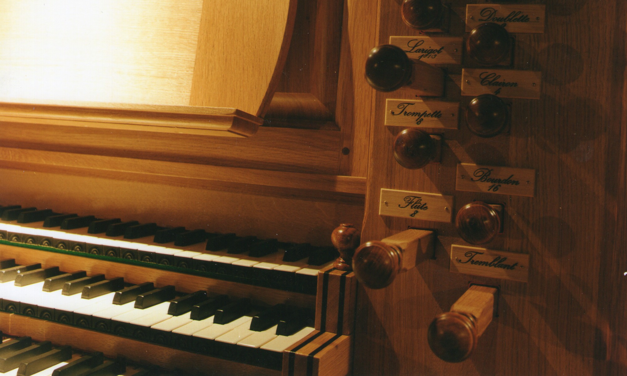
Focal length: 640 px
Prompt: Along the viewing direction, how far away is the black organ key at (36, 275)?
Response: The camera is 61 cm from the black organ key at (36, 275).

